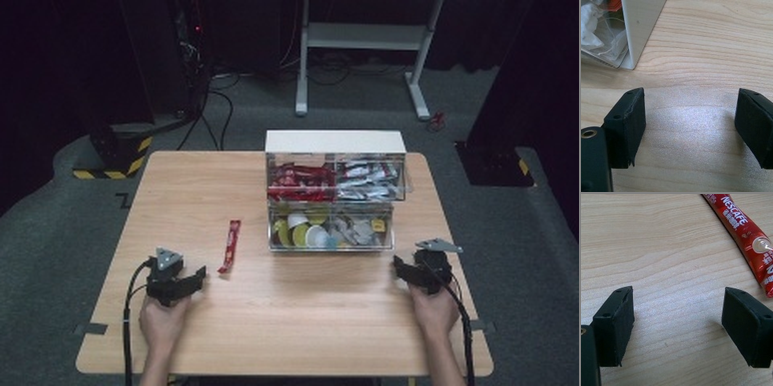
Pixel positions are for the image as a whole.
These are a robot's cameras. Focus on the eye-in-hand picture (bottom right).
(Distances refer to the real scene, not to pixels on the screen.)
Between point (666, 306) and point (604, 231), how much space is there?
87 millimetres

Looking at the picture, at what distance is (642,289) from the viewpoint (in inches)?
4.79

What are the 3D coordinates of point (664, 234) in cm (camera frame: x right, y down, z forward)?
(-1.1, -4.9, 15.1)

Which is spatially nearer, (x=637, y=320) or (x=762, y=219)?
(x=637, y=320)

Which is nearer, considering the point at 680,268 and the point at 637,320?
the point at 637,320

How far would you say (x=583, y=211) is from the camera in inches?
6.07

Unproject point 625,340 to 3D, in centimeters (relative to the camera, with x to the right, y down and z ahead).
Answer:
(-2.4, 2.3, 7.8)

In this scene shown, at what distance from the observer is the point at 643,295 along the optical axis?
120 millimetres

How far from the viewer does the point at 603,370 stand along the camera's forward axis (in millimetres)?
93

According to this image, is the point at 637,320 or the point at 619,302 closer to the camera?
the point at 619,302

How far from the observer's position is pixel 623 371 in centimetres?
9.4

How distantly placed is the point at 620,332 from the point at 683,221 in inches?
4.96

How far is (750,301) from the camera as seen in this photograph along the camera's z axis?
8.1cm

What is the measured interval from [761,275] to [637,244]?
0.324ft

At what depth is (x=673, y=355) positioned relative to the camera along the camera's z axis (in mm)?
102

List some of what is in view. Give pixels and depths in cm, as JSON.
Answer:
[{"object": "sachet", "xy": [756, 245], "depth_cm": 13.8}]

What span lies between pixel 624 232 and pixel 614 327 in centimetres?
10.6

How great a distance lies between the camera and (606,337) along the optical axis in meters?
0.066
